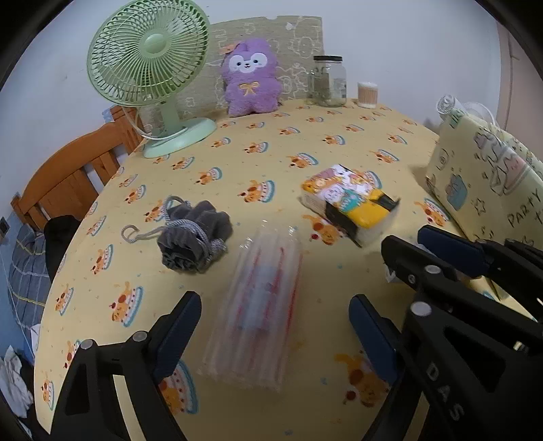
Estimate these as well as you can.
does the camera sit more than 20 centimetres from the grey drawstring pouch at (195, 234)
no

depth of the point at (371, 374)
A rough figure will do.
~9 centimetres

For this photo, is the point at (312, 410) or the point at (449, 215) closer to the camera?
the point at (312, 410)

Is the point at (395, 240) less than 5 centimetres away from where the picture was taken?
no

